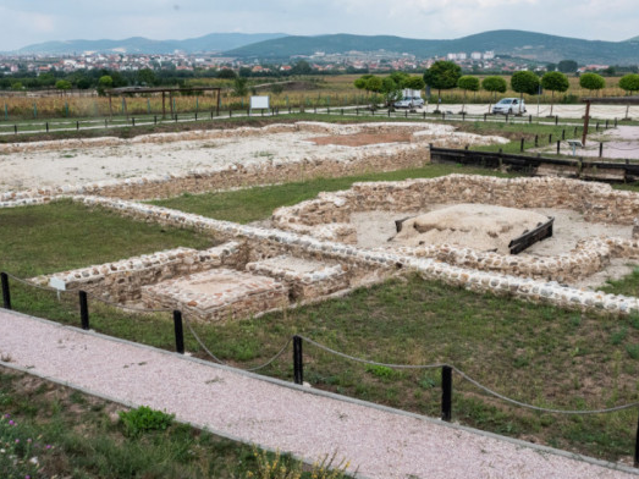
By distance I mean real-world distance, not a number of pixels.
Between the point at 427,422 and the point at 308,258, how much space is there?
691cm

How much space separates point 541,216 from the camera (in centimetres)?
1580

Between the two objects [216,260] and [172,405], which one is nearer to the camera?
[172,405]

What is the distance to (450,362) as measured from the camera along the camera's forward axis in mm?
8174

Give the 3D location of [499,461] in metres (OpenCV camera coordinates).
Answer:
(1.52, 1.88, 5.57)

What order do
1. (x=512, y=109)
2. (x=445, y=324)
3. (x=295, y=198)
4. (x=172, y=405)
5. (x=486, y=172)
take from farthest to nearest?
1. (x=512, y=109)
2. (x=486, y=172)
3. (x=295, y=198)
4. (x=445, y=324)
5. (x=172, y=405)

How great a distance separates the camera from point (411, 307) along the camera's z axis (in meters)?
10.3

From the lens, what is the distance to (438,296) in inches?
423

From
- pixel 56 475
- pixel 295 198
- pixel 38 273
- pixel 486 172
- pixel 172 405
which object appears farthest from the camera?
pixel 486 172

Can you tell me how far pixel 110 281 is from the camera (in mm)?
11374

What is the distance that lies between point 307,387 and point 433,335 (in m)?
2.77

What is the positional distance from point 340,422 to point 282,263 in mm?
6596

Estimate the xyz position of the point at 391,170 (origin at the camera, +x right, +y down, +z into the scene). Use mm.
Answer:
(2840, -2719, 25930)

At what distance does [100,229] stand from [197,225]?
229cm

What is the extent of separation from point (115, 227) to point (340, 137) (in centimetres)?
2202

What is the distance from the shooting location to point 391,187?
1959cm

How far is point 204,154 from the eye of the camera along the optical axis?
29.2 m

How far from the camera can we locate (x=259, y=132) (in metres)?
38.6

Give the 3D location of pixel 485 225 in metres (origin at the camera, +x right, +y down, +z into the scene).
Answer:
(3.70, -0.31, 14.65)

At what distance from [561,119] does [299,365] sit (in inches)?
1546

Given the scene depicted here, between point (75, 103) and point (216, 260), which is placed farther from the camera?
point (75, 103)

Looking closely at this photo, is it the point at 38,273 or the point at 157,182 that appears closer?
the point at 38,273

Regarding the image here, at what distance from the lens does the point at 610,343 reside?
28.7 ft
